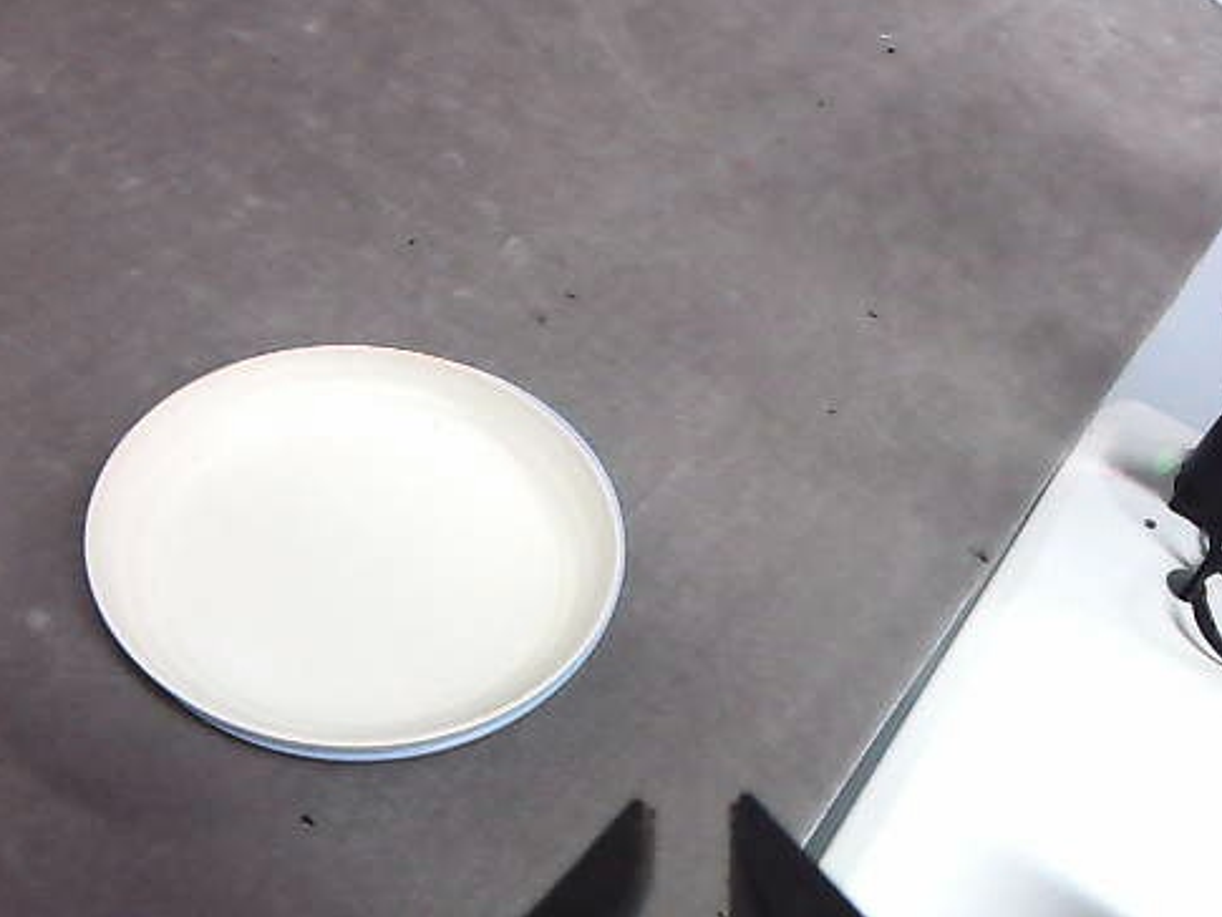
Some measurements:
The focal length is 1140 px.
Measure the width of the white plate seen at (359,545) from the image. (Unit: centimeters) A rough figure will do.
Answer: Around 21 centimeters
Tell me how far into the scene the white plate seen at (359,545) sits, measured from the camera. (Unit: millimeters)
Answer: Around 488 millimeters
